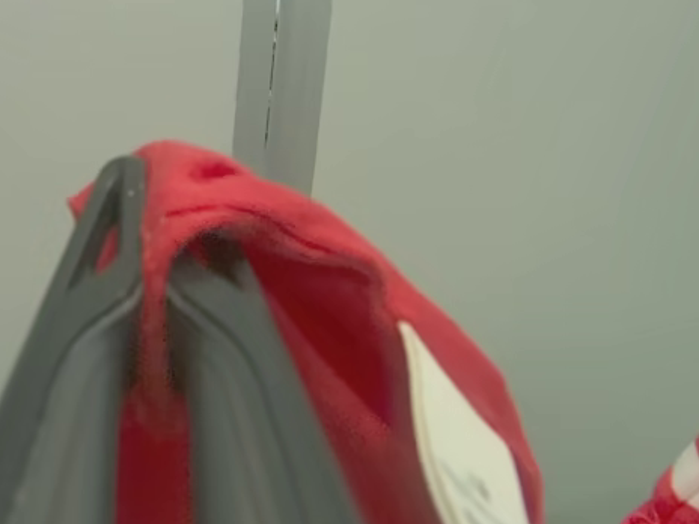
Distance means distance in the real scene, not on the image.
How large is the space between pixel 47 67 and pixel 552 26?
44.9 cm

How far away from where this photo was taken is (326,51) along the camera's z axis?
0.574 metres

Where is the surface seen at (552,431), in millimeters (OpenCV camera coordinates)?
(198, 170, 885)

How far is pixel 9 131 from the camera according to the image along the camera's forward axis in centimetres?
44.0

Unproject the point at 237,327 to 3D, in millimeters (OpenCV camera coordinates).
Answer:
(-11, 7, 78)

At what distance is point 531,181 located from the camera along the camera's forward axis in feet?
2.435

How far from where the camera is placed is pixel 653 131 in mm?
800

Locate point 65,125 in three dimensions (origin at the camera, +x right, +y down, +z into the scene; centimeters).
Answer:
(-18.6, -8.9, 46.3)

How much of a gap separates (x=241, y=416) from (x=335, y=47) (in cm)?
53.7

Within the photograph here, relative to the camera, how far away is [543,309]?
81.2 cm

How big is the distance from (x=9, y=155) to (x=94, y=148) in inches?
2.37

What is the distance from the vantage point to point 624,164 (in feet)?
2.621

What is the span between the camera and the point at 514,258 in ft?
2.509

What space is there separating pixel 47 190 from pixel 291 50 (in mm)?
215

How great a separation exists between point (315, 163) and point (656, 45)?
0.362 meters

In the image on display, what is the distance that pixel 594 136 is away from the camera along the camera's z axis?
76.4 cm

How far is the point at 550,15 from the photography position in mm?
684
